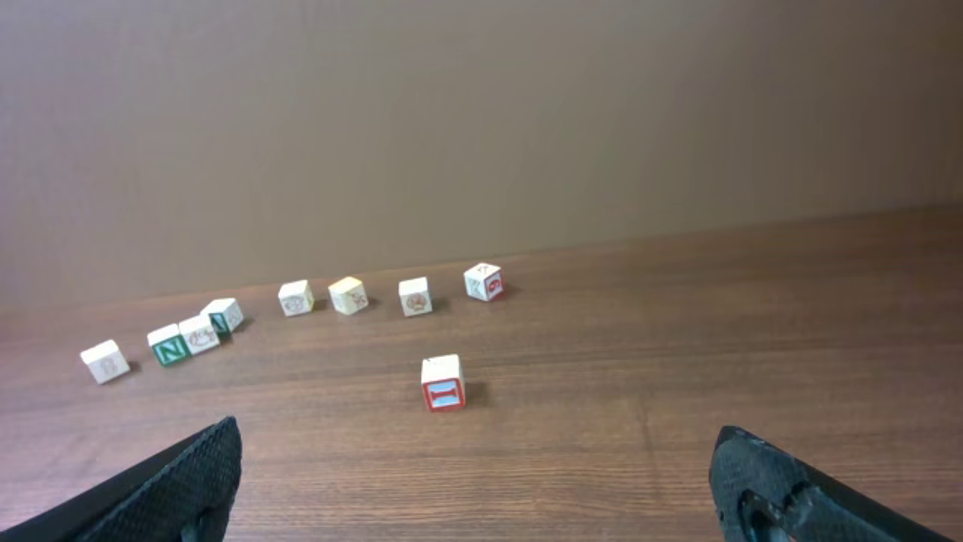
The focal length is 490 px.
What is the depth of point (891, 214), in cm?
55.3
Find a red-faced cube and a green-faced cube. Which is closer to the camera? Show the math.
Red-faced cube: pixel (443, 381), depth ≈ 37.1 cm
Green-faced cube: pixel (169, 345), depth ≈ 51.0 cm
Depths: 37.1 < 51.0
Closer to the camera: red-faced cube
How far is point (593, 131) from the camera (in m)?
0.551
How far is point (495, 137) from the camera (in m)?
0.563
